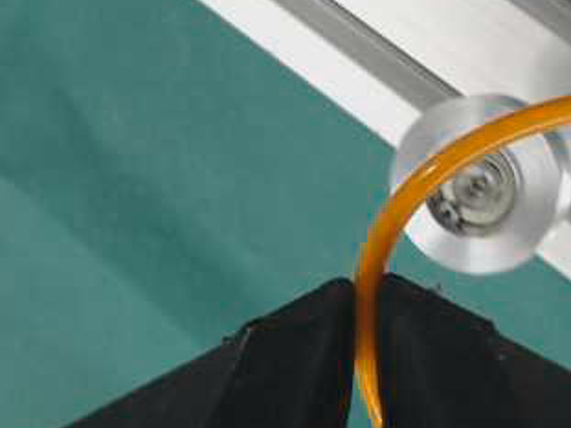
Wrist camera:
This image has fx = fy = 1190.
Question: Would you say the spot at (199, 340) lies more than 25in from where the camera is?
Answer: no

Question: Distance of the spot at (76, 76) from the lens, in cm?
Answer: About 31.9cm from the camera.

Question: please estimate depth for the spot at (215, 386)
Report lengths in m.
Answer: I'd estimate 0.102m.

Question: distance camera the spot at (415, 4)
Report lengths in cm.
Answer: It's about 24.8cm away.

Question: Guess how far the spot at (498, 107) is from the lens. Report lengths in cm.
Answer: About 20.6cm.

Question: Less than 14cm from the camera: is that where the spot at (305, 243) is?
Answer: no

